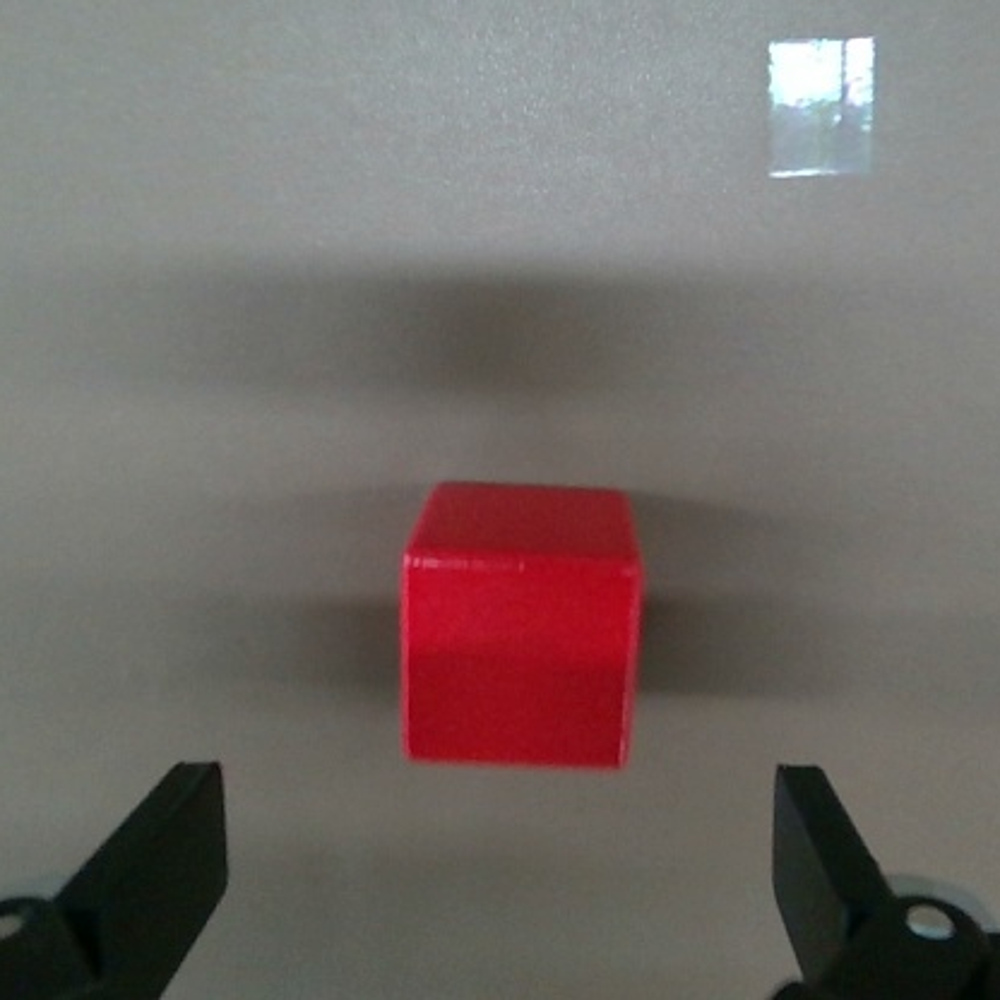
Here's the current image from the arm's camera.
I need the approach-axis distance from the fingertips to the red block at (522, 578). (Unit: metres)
0.030
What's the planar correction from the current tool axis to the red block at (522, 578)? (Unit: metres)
0.003 to the right; 0.030 up
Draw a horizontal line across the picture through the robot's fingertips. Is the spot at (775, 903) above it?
No.
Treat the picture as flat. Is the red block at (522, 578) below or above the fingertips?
Above.
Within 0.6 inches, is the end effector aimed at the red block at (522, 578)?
No.
